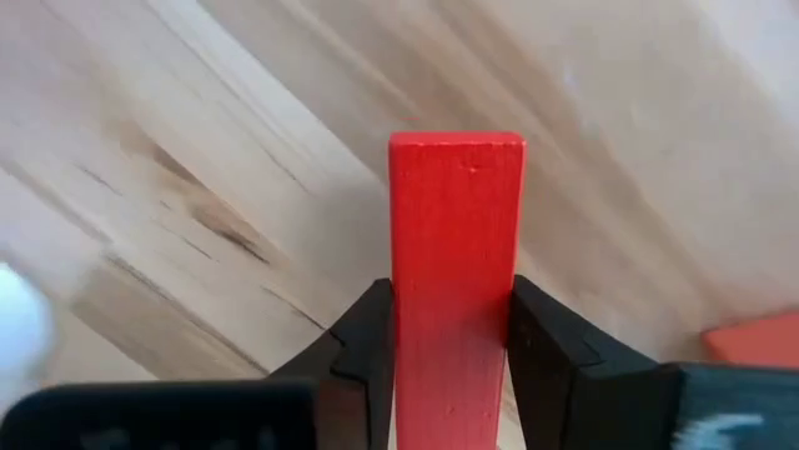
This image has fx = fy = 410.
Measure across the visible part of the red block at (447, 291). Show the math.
Real span ≈ 2.6 cm
Opposite edges: (395, 291), (509, 291)
Span in the image = 509 - 395 = 114 px
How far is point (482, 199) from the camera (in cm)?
8.6
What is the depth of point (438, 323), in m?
0.095
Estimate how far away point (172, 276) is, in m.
0.145
